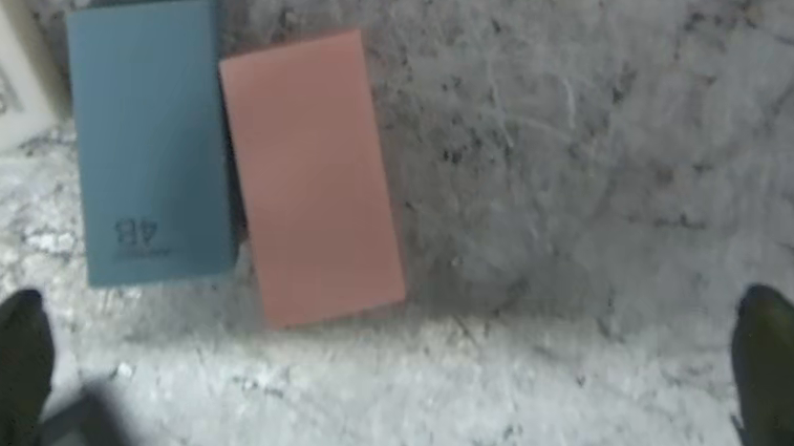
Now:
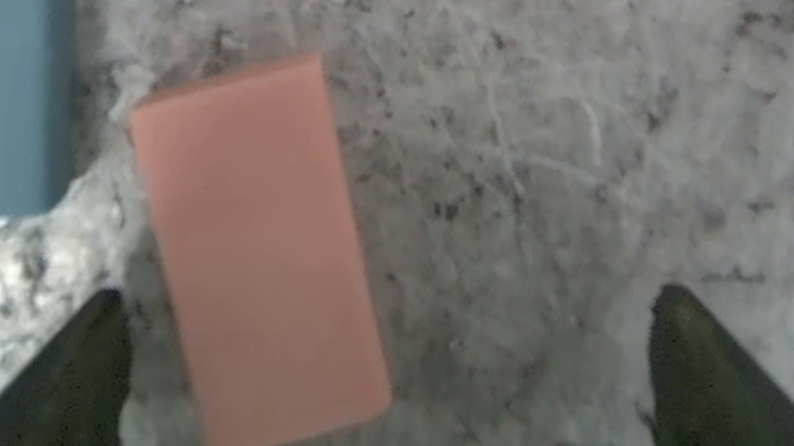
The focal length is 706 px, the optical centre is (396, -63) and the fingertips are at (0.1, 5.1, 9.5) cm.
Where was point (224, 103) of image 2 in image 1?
[286, 62]
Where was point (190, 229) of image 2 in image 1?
[261, 153]
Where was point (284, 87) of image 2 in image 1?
[332, 53]
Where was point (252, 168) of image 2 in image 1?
[307, 109]
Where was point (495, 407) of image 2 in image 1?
[486, 314]
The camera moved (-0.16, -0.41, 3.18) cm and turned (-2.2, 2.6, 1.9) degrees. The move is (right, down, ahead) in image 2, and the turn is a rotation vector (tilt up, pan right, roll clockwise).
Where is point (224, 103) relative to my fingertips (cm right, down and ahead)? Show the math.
In image 1: (286, 62)
Lens distortion: small
With the camera's turn undone = (286, 62) rotated by (2.2, -2.6, -1.9) degrees = (257, 39)
Parallax in y = 39 − 103 = -64 px
Pixels from centre = 39 − (-63) = 102 px
Depth = (focal length × move down − pixels from centre × move ahead) ÷ parallax = (706 × (-0.41) − 102 × 3.18) ÷ (-64) = (-289.46 − 324.36) ÷ (-64) = -613.82 ÷ (-64) = 9.6 cm
Right of the camera ≈ -2.3 cm
Down from the camera ≈ 2.1 cm
Offset = (right, down, depth) − fingertips = (-2.3, 2.1, 9.6) − (0.1, 5.1, 9.5) = (-2.4, -3.0, 0.1) cm
Would closing now pinch that exact spot? no
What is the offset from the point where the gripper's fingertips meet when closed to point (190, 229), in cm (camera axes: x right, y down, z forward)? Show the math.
In image 1: (261, 153)
Lens distortion: small
With the camera's turn undone = (261, 153) rotated by (2.2, -2.6, -1.9) degrees = (236, 130)
Parallax in y = 130 − 229 = -99 px
Pixels from centre = 130 − (-63) = 193 px
Depth = (focal length × move down − pixels from centre × move ahead) ÷ parallax = (706 × (-0.41) − 193 × 3.18) ÷ (-99) = (-289.46 − 613.74) ÷ (-99) = -903.2 ÷ (-99) = 9.1 cm
Right of the camera ≈ -2.7 cm
Down from the camera ≈ 3.5 cm
Offset = (right, down, depth) − fingertips = (-2.7, 3.5, 9.1) − (0.1, 5.1, 9.5) = (-2.8, -1.6, -0.4) cm
Would closing now pinch that exact spot? maybe
